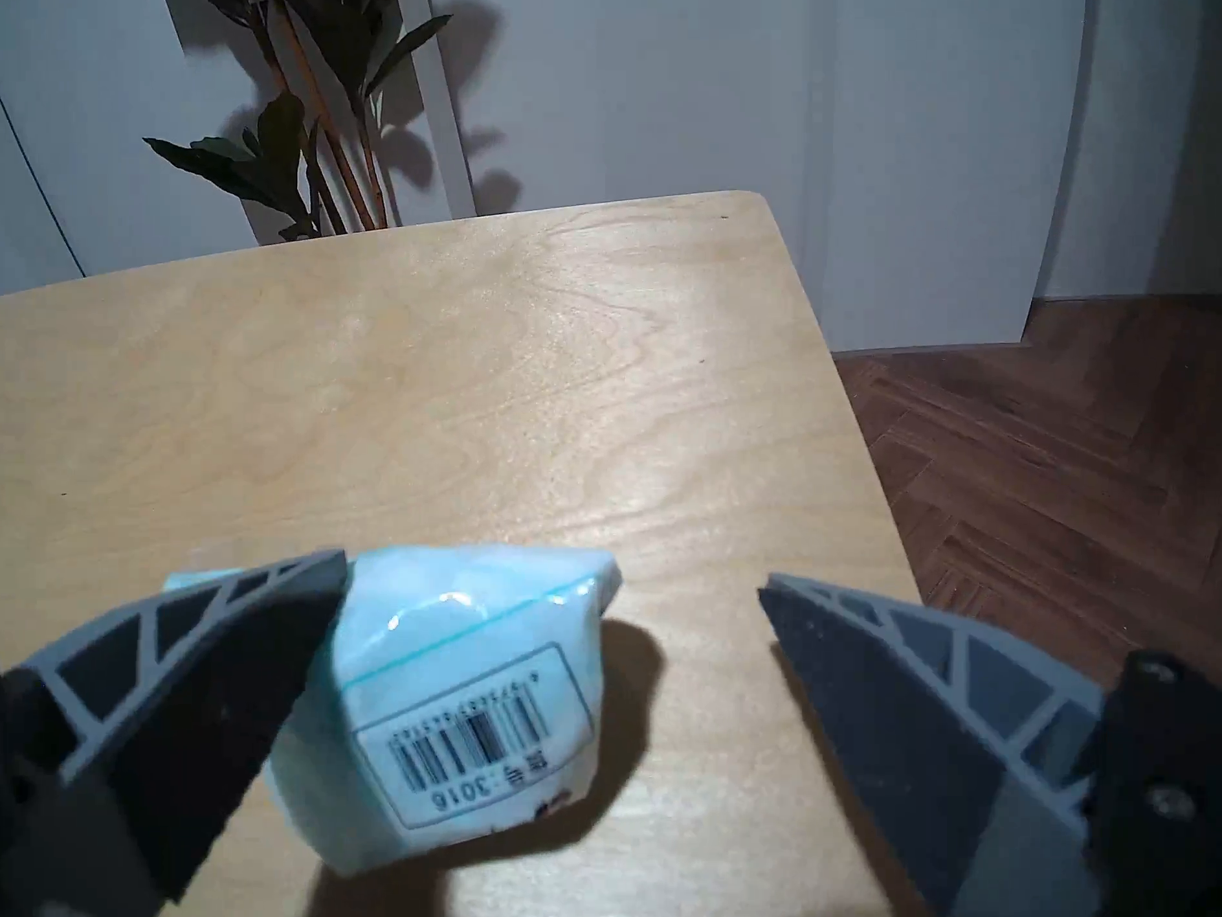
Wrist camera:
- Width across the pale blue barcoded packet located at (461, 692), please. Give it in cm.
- 4.9 cm
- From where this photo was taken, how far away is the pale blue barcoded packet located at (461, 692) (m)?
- 0.096 m
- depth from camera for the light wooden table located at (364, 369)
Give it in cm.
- 25.6 cm
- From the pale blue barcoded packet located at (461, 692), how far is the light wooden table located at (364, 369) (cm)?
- 18.3 cm
